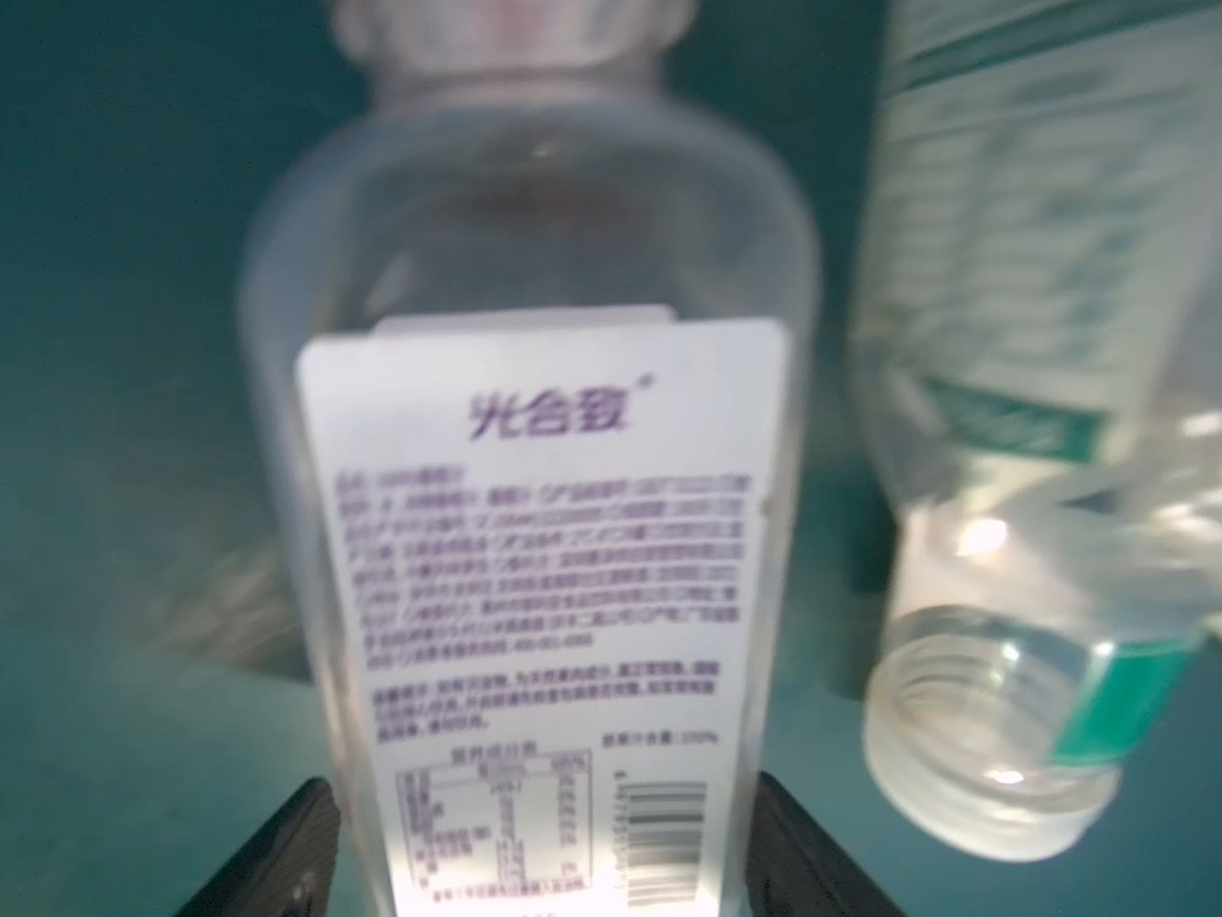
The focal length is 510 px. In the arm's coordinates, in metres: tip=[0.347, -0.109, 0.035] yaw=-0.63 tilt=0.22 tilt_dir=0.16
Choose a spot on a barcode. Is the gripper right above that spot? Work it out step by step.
Barcode: at (661, 809)
Where the gripper would land: (512, 701)
Offset right in the picture ≈ 0.016 m
Offset up in the picture ≈ 0.018 m (measured parallel to the ground, though from here the point appears below the landing spot)
Picture right, in the arm's axes = (cos(yaw), sin(yaw)) = (cos(-0.63), sin(-0.63)) = (0.808, -0.589)
Picture up, in the arm's axes = (-sin(yaw), cos(yaw)) = (0.589, 0.808)
Move = offset right × picture right + offset up × picture up = 0.016 × (0.808, -0.589) + 0.018 × (0.589, 0.808) = (0.024, 0.005) m
New position = tip + move = (0.347, -0.109) + (0.024, 0.005) = (0.371, -0.104) m
Distance to move = √(0.024² + 0.005²) = 0.025 m
Lined up (within 0.02 m)? 0.025 ≥ 0.02, so no
